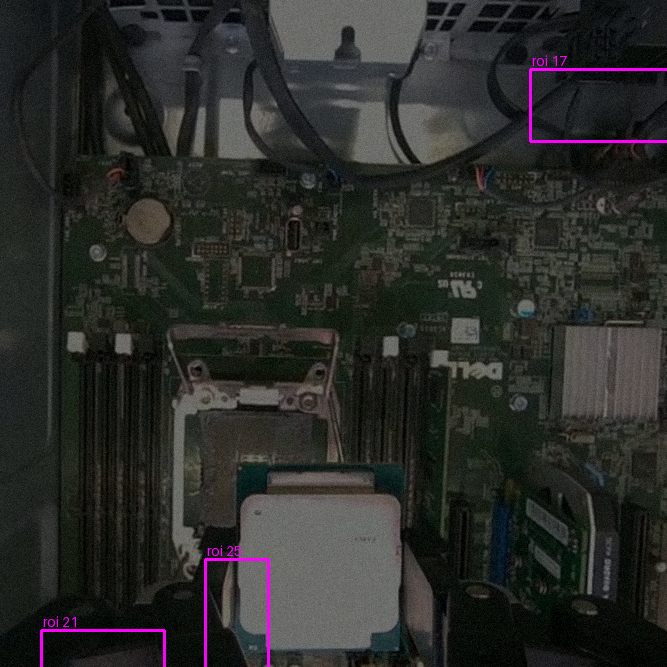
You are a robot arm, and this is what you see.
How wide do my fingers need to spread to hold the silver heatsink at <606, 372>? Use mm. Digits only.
48
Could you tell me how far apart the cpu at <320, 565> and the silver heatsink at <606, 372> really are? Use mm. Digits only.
177
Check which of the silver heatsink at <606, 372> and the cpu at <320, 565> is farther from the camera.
silver heatsink
